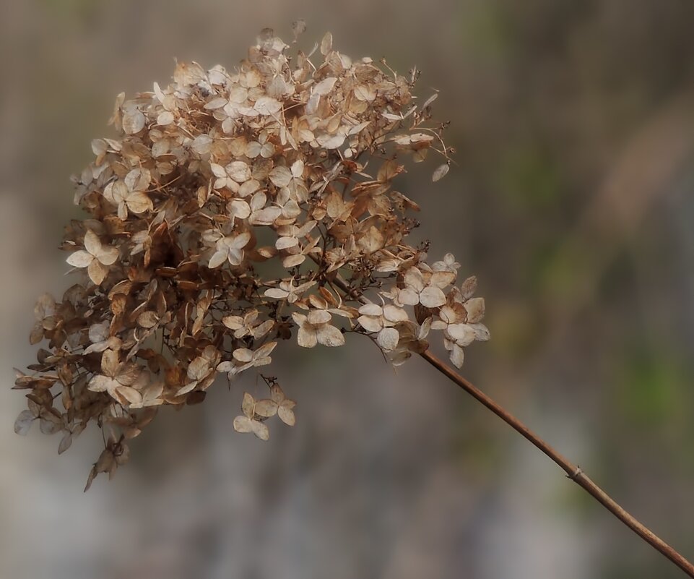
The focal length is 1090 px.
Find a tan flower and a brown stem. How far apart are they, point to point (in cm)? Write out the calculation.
Tan flower: at (247, 359), depth ≈ 38.3 cm
Brown stem: at (551, 454), depth ≈ 41.7 cm
Offset in the image plane ≈ 11.9 cm
Depth offset = 41.7 - 38.3 = 3.4 cm
Distance = √(offset in the image plane² + depth offset²) = √(11.9² + 3.4²) = 12.4 cm
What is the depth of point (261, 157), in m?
0.388
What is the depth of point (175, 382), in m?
0.395
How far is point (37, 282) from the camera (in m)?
0.540
